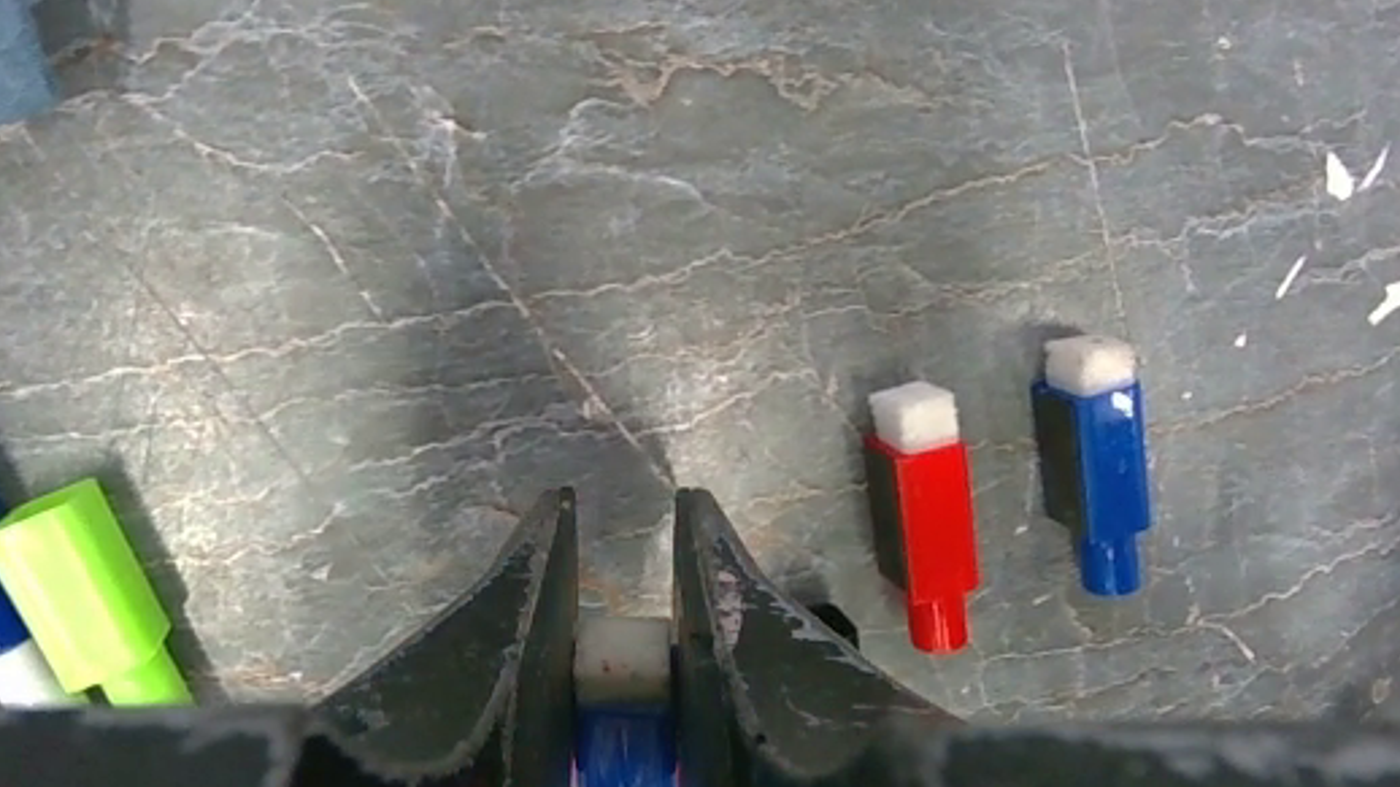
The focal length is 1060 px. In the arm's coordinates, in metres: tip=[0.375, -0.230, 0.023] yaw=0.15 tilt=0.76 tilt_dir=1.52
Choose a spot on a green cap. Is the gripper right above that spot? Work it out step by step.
Green cap: at (60, 553)
Going straight down, the gripper lands at: (617, 498)
Offset right in the picture ≈ -0.073 m
Offset up in the picture ≈ 0.001 m
Picture right, in the arm's axes = (cos(yaw), sin(yaw)) = (cos(0.15), sin(0.15)) = (0.989, 0.149)
Picture up, in the arm's axes = (-sin(yaw), cos(yaw)) = (-0.149, 0.989)
Move = offset right · picture right + offset up · picture up = -0.073 · (0.989, 0.149) + 0.001 · (-0.149, 0.989) = (-0.072, -0.010) m
New position = tip + move = (0.375, -0.230) + (-0.072, -0.010) = (0.303, -0.240) m
Length of the move = √((-0.072)² + (-0.010)²) = 0.073 m
Lined up (within 0.02 m)? 0.073 ≥ 0.02, so no
